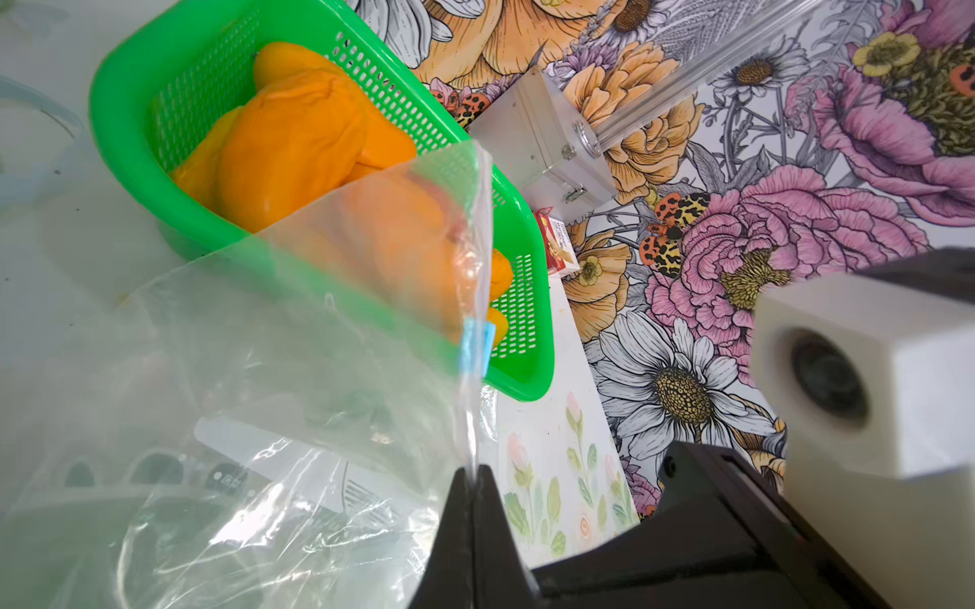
[request] gripper pushed 34 cm where it points... still short of the green basket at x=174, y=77? Return a boolean.
[reply] False
[request] In the image, to point at the green basket, up or down for the end effector?
[reply] Up
[request] The green basket, left of the hand or right of it?
[reply] Left
